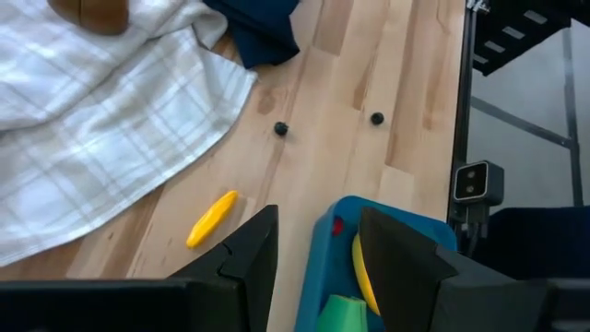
[INFO] the point at (275, 100) camera distance: 0.344m
[INFO] the point at (227, 259) camera distance: 0.066m
[INFO] the point at (62, 22) camera distance: 0.284m
[INFO] the point at (305, 209) camera distance: 0.319m
[INFO] the point at (400, 227) camera distance: 0.086m
